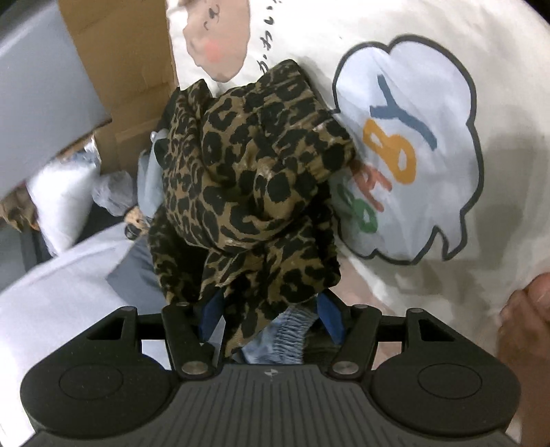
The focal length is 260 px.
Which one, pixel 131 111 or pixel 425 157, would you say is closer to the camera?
pixel 425 157

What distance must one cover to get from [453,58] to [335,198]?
5.84 inches

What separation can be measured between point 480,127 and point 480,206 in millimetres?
39

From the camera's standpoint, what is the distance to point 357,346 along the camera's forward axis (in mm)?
66

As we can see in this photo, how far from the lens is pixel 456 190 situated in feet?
0.336

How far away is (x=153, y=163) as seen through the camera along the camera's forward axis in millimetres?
595

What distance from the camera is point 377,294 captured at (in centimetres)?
21.8

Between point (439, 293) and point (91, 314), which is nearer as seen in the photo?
point (439, 293)

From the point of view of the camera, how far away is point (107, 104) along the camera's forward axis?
20.02 inches

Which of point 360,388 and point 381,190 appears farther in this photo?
point 381,190

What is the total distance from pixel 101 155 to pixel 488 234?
868mm

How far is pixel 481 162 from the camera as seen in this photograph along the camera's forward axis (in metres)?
0.082

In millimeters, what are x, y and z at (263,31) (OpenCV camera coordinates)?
(-8, -170, 164)

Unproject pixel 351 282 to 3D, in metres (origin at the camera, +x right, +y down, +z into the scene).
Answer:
(0.080, 0.051, 0.254)

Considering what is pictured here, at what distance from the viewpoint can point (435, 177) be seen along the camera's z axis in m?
0.111

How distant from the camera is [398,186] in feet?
0.455

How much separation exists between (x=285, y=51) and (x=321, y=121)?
8.3 cm

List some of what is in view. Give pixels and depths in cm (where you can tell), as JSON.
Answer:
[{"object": "light blue elastic waistband", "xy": [288, 334]}, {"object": "cartoon-print white bedsheet", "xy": [412, 52], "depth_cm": 8.3}]
